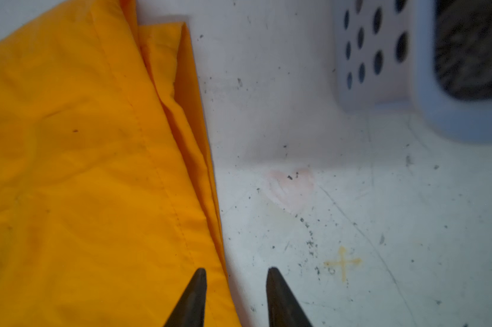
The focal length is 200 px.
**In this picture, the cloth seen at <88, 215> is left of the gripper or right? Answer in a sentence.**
It's left for the cloth seen at <88, 215>.

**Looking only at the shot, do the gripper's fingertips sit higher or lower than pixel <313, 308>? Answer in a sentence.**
The gripper's fingertips are higher in the shot.

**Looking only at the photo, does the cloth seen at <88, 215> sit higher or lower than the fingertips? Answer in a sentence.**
In the photo, the cloth seen at <88, 215> appears higher than the fingertips.

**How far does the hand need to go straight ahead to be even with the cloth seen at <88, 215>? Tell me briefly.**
0.059 m more.

